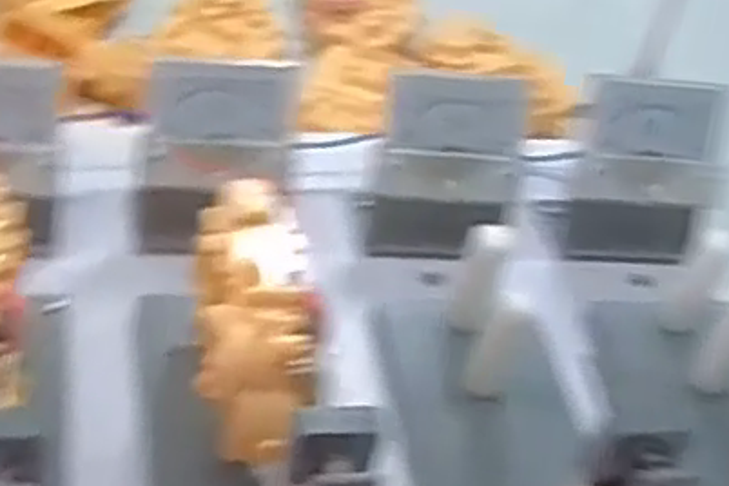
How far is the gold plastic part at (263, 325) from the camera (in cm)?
37.2
